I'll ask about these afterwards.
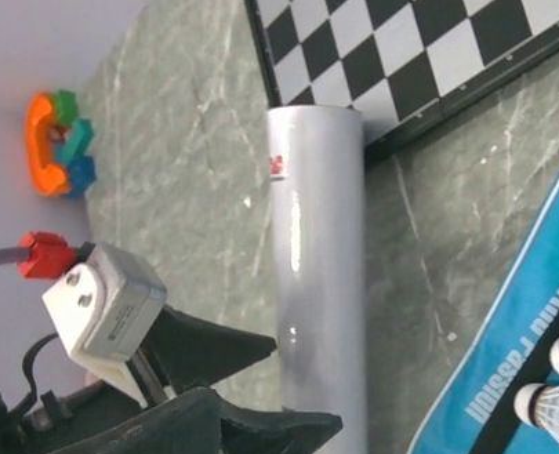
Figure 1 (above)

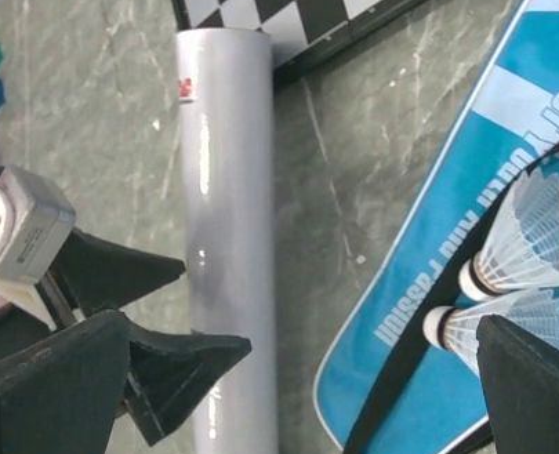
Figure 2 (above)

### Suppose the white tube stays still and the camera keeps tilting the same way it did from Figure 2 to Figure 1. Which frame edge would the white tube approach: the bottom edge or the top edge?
the bottom edge

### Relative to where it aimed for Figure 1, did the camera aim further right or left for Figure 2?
right

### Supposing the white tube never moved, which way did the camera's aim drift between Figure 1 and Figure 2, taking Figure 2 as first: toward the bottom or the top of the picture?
the top

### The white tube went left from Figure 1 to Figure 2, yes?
yes

